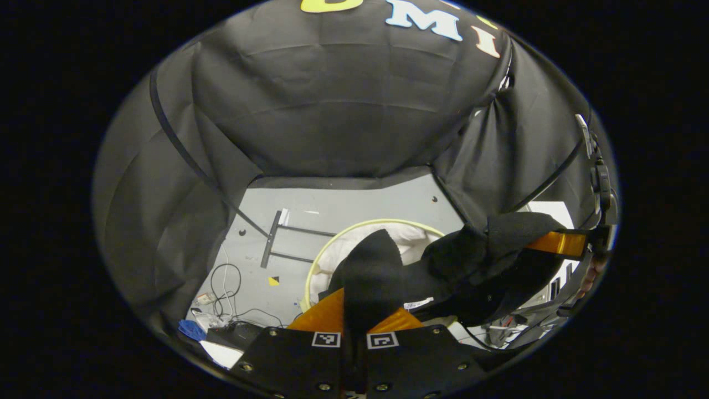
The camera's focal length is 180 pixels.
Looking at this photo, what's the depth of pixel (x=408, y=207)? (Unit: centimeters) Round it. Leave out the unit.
98
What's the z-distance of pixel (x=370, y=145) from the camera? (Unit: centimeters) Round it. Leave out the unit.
84
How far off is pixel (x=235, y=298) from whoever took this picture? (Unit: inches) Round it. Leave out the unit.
25
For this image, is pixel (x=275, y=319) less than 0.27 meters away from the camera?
no
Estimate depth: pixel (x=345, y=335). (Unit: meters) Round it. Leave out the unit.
0.08
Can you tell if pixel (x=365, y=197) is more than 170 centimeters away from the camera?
no
